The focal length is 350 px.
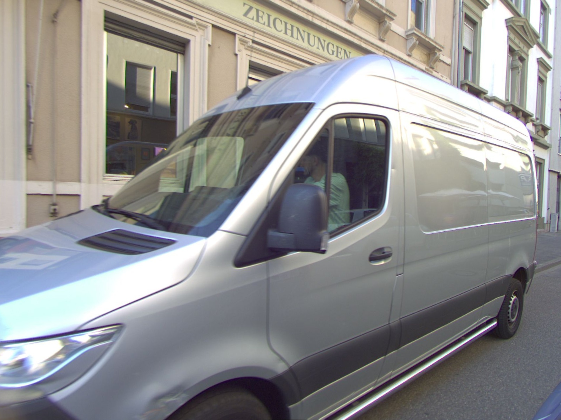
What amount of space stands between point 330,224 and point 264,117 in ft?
2.87

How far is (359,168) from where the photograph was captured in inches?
90.5

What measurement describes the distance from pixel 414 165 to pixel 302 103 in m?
1.00

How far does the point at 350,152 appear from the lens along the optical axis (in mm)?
2284

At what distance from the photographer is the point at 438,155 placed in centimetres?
268

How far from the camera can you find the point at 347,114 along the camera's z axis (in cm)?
200

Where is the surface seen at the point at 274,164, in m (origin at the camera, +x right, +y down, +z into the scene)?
(-0.03, -0.21, 1.66)

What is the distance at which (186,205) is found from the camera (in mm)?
1756

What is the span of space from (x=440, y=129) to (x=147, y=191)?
246 centimetres

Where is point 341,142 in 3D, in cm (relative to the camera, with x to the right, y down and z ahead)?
(38, -41, 215)

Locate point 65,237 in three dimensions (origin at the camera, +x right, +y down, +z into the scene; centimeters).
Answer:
(-102, 12, 170)

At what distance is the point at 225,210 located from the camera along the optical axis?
1633 millimetres

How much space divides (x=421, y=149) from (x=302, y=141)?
1.17m

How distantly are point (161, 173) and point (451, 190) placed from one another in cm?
249

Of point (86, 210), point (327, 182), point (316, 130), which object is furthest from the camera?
point (86, 210)

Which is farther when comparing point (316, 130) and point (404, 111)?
point (404, 111)

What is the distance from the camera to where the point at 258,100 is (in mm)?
2221

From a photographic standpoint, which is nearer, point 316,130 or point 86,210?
point 316,130

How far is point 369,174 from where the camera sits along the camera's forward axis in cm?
223

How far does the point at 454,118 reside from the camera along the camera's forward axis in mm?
2862

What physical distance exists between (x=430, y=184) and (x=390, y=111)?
707 millimetres

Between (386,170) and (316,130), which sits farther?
(386,170)

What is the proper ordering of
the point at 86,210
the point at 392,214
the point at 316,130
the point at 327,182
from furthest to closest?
1. the point at 86,210
2. the point at 392,214
3. the point at 327,182
4. the point at 316,130
